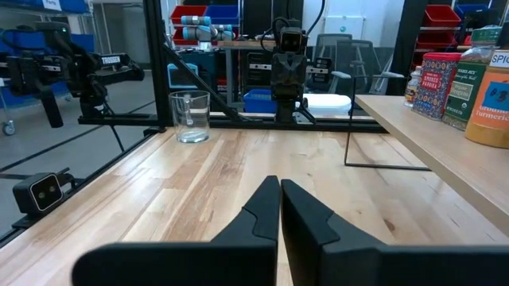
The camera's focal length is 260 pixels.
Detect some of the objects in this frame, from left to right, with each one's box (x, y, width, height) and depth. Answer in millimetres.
black camera: [13, 173, 51, 41], 366 mm
clear glass cup: [169, 91, 41, 52], 626 mm
red plastic bin: [170, 6, 38, 19], 4874 mm
blue plastic bin: [204, 5, 35, 20], 4675 mm
gray office chair: [329, 40, 75, 56], 3345 mm
wooden shelf: [356, 95, 153, 139], 195 mm
red plastic bin: [416, 33, 41, 15], 4112 mm
red plastic bin: [424, 5, 37, 22], 3948 mm
green spice container: [442, 27, 59, 103], 275 mm

